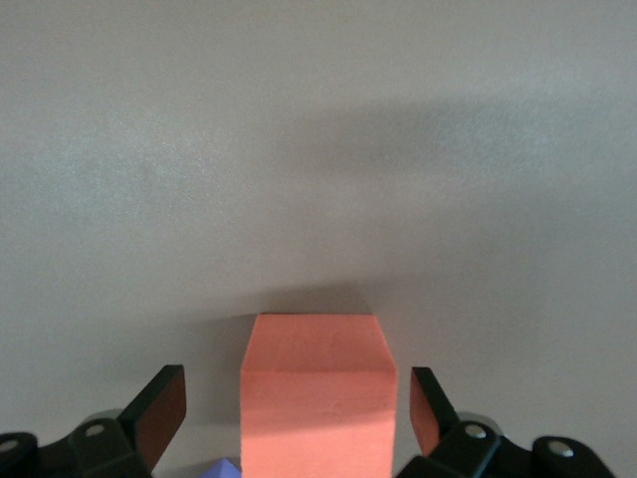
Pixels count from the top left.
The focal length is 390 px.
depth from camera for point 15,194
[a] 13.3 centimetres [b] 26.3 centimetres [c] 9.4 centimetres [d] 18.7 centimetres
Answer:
[d] 18.7 centimetres
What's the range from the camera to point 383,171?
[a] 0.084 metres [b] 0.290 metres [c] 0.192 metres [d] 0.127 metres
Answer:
[c] 0.192 metres
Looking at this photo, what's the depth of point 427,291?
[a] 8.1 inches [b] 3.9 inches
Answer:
[a] 8.1 inches
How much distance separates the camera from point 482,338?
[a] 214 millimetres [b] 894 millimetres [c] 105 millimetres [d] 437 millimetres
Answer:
[a] 214 millimetres
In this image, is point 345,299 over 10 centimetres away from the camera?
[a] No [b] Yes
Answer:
[b] Yes
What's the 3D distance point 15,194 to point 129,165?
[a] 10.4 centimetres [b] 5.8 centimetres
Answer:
[b] 5.8 centimetres
